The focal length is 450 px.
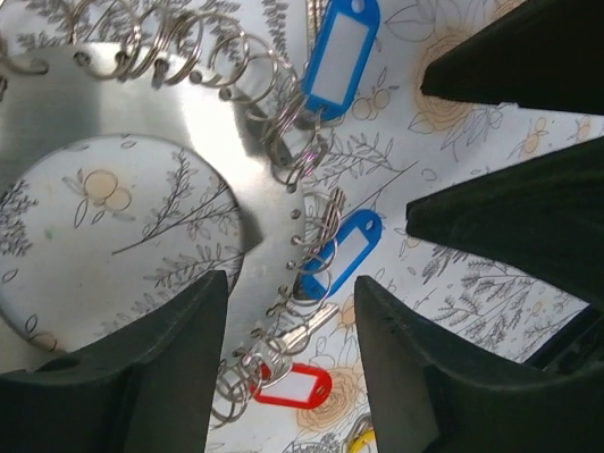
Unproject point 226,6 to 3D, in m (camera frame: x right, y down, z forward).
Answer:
(-0.025, -0.072, 0.145)

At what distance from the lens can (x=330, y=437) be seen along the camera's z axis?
253 mm

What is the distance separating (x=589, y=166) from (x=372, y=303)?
5.6 cm

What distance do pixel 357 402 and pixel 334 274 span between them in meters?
0.091

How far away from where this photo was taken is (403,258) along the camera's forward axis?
23.0cm

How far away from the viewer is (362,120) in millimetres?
187

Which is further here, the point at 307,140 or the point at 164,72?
the point at 307,140

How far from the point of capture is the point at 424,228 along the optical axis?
0.390 ft

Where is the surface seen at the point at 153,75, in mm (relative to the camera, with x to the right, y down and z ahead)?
(-47, -48, 141)

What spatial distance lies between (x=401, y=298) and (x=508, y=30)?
0.146 meters

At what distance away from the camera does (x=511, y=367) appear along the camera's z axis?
0.073 meters

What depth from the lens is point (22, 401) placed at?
42 millimetres

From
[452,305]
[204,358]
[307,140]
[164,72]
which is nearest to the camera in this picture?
[204,358]

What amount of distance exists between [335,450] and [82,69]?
23.5 cm

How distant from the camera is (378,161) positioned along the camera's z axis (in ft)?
0.653

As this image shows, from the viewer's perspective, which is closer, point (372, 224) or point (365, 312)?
point (365, 312)

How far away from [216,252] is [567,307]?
291 mm

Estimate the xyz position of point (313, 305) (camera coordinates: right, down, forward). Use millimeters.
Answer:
(6, 37, 211)

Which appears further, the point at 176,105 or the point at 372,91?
the point at 372,91

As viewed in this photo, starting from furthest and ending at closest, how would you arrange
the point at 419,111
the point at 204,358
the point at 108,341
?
the point at 419,111
the point at 204,358
the point at 108,341

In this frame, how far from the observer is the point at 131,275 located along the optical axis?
161mm

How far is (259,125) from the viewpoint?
164 millimetres

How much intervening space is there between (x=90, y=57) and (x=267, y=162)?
0.228 ft
